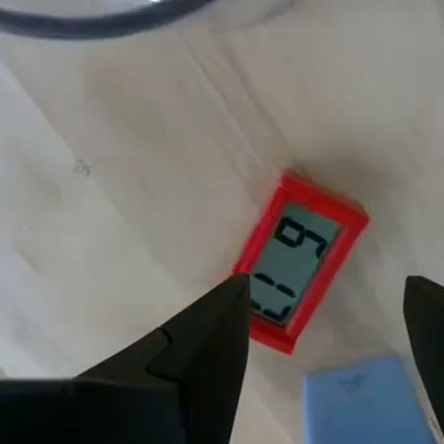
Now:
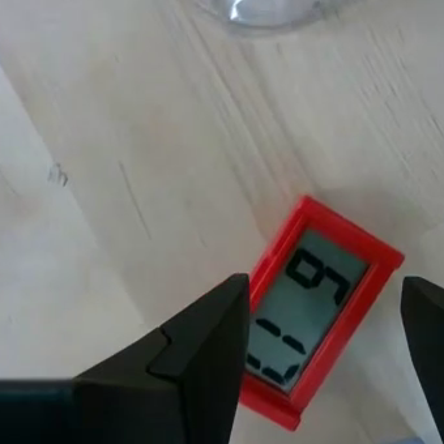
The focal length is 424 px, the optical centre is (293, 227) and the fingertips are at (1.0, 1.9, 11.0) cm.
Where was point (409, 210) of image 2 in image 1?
[378, 173]
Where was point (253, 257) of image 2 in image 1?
[248, 222]
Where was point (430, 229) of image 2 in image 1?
[398, 186]
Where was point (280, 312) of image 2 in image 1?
[272, 267]
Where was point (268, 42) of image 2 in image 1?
[243, 36]
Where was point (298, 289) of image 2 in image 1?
[285, 248]
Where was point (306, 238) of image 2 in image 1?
[288, 209]
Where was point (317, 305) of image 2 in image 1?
[302, 259]
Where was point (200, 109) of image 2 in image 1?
[190, 103]
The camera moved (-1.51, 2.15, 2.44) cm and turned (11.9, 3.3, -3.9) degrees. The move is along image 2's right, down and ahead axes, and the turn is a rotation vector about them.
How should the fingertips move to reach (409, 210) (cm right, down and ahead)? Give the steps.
Match in image 1: (378, 173)
Lens distortion: small
With the camera's turn undone = (378, 173) rotated by (-11.9, -3.3, 3.9) degrees = (353, 266)
Disparity in x = 353 - 409 = -56 px
Pixels from centre = 353 - 293 = 60 px
Depth = (focal length * move right - pixels from centre * move ahead) / disparity = (424 * (-1.51) - 60 * 2.44) / (-56) = (-640.24 - 146.4) / (-56) = -786.64 / (-56) = 14.0 cm
Right of the camera = (x - centre x) * depth / focal length = (409 - 293) * 14.0 / 424 = 3.8 cm
Down from the camera = (y - centre y) * depth / focal length = (210 - 227) * 14.0 / 424 = -0.6 cm
Offset = (right, down, depth) - fingertips = (3.8, -0.6, 14.0) - (1.0, 1.9, 11.0) = (2.8, -2.5, 3.0) cm
Between the fingers? no
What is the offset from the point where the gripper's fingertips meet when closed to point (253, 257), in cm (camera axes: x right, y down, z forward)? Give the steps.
Match in image 1: (248, 222)
Lens distortion: small
With the camera's turn undone = (248, 222) rotated by (-11.9, -3.3, 3.9) degrees = (219, 307)
Disparity in y = 307 - 257 = 50 px
Pixels from centre = 307 - 227 = 80 px
Depth = (focal length * move down - pixels from centre * move ahead) / disparity = (424 * 2.15 - 80 * 2.44) / 50 = (911.6 - 195.2) / 50 = 716.4 / 50 = 14.3 cm
Right of the camera = (x - centre x) * depth / focal length = (253 - 293) * 14.3 / 424 = -1.3 cm
Down from the camera = (y - centre y) * depth / focal length = (257 - 227) * 14.3 / 424 = 1.0 cm
Offset = (right, down, depth) - fingertips = (-1.3, 1.0, 14.3) - (1.0, 1.9, 11.0) = (-2.3, -0.9, 3.3) cm
Between the fingers? no
